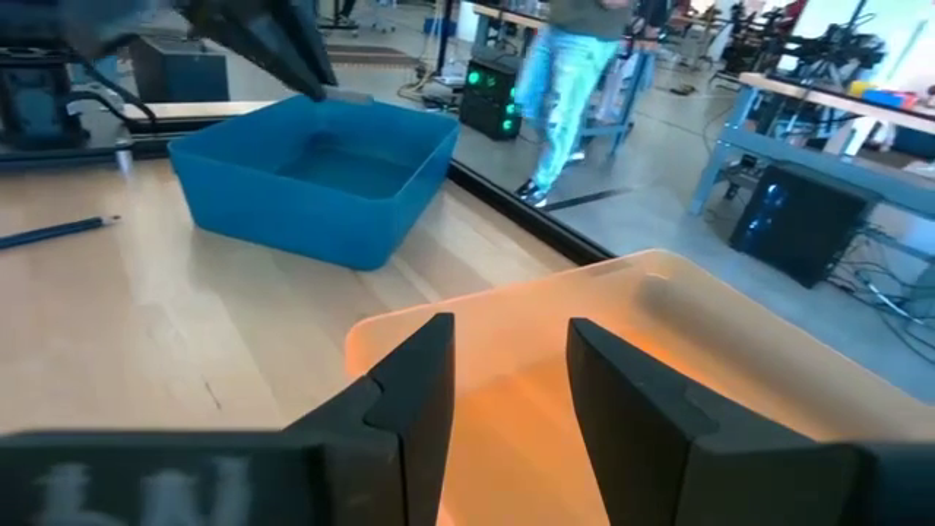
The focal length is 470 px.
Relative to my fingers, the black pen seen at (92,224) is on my left.
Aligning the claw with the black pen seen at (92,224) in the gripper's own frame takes 30 centimeters left and 5 centimeters down.
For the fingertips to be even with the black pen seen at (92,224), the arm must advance 26 centimeters.
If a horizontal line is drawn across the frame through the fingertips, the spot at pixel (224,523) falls below it.
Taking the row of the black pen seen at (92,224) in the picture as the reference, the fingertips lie below it.
